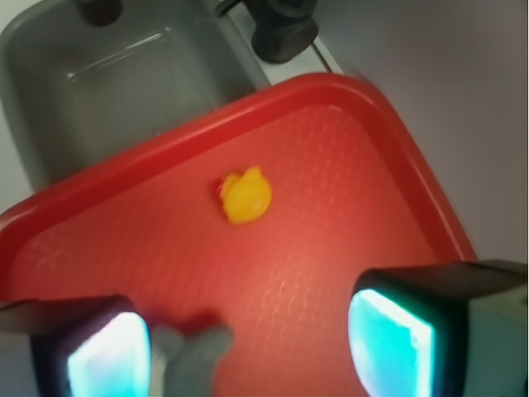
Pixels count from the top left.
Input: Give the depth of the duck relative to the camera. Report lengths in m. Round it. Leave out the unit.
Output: 0.15
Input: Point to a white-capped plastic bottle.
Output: can't see any white-capped plastic bottle
